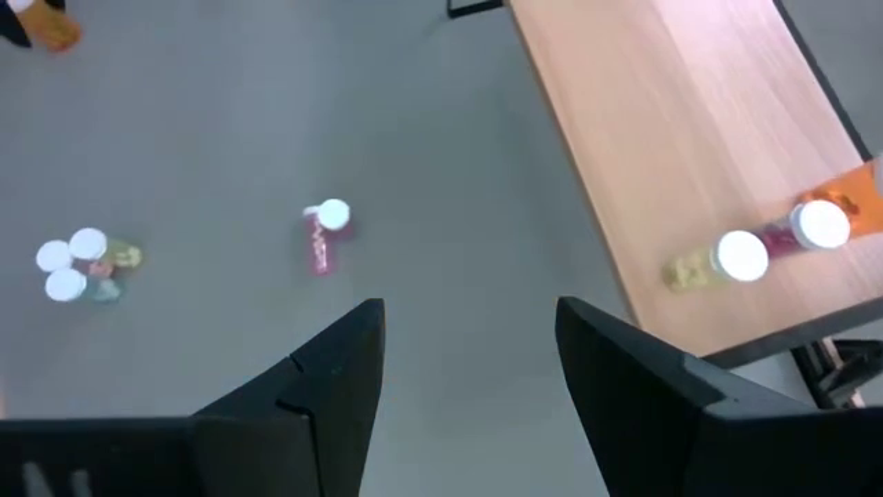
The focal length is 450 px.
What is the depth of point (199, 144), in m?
0.459
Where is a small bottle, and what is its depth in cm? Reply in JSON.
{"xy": [731, 261], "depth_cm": 22.7}
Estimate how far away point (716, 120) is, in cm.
31.4
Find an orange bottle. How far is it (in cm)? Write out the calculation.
Location: (850, 191)
Endpoints: (839, 177), (867, 234)
Span in the image = √((867 - 839)² + (234 - 177)²) = 64 px
Physical span ≈ 3.7 cm
Distance from the camera = focal length × physical span / span in the image = 450 × 3.7 / 64 = 26.0 cm
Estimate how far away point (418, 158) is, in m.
0.462
